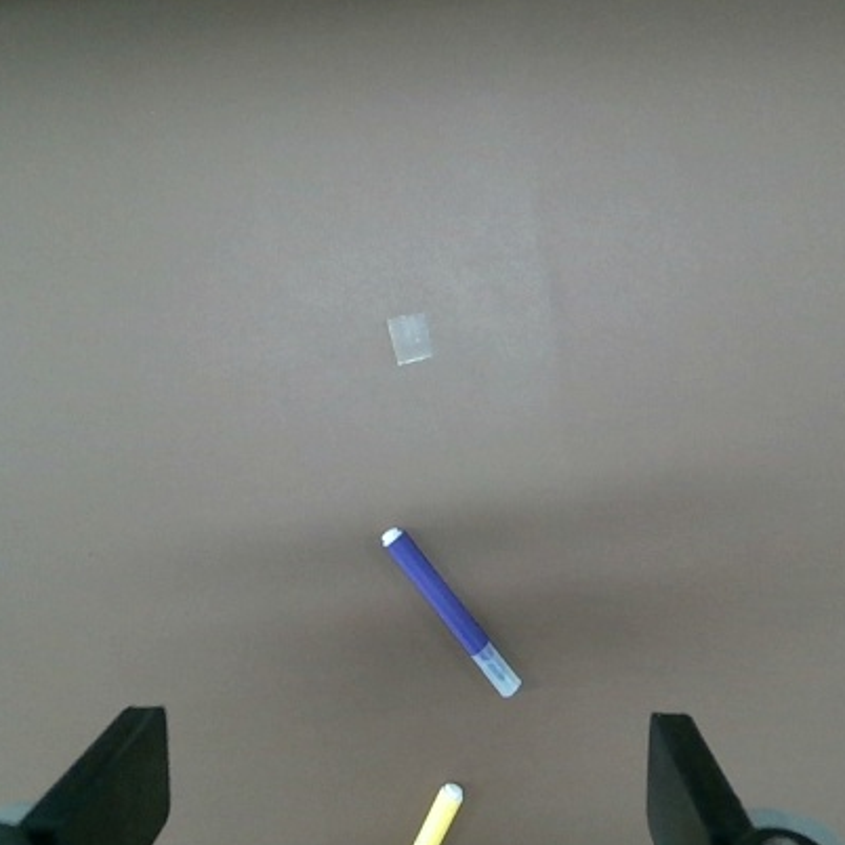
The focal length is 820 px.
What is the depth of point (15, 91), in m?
0.51
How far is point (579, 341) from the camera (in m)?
0.52
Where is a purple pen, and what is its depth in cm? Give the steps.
Pixel: (398, 541)
Edges: (387, 530), (514, 690)
Size in pixels = √((514 - 387)² + (690 - 530)²) = 204 px
Physical size ≈ 13.5 cm
Depth = focal length · physical size / size in pixels = 820 · 13.5 / 204 = 54.3 cm
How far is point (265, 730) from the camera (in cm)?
54.0
